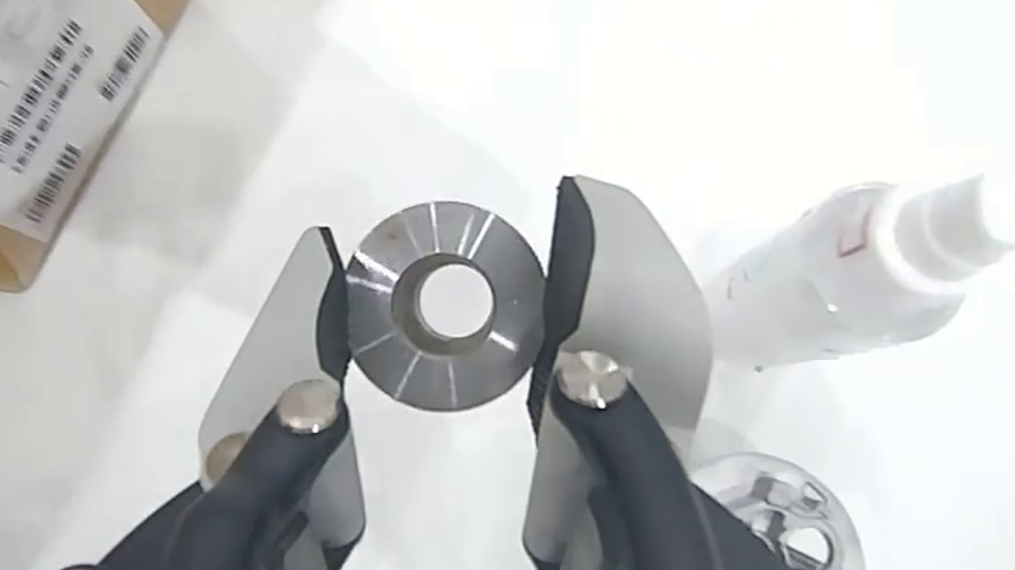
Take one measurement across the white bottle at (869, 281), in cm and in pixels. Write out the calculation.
Physical size ≈ 3.8 cm
Edges: (852, 185), (882, 348)
Size in the image = √((882 − 852)² + (348 − 185)²) = 166 px
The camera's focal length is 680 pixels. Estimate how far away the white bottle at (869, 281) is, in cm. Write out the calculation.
Distance = focal length × physical size / size in the image = 680 × 3.8 / 166 = 15.6 cm
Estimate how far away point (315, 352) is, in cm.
9.6
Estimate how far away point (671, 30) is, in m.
0.275
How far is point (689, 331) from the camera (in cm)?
9.6
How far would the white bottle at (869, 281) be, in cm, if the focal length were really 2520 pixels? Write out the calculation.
Distance = focal length × physical size / size in the image = 2520 × 3.8 / 166 = 57.7 cm
